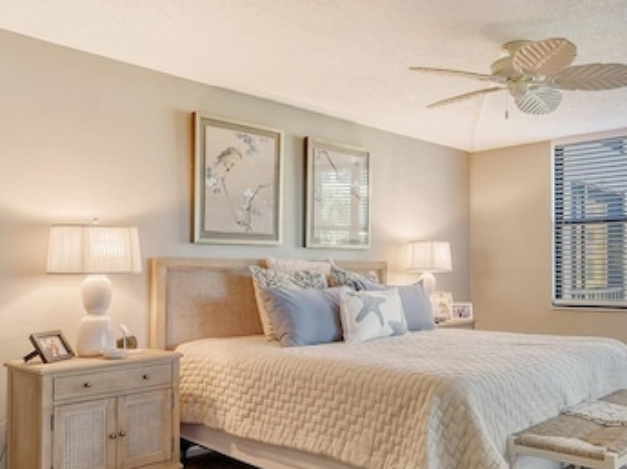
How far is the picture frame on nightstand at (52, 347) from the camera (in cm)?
289.8
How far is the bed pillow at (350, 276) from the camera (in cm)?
414.1
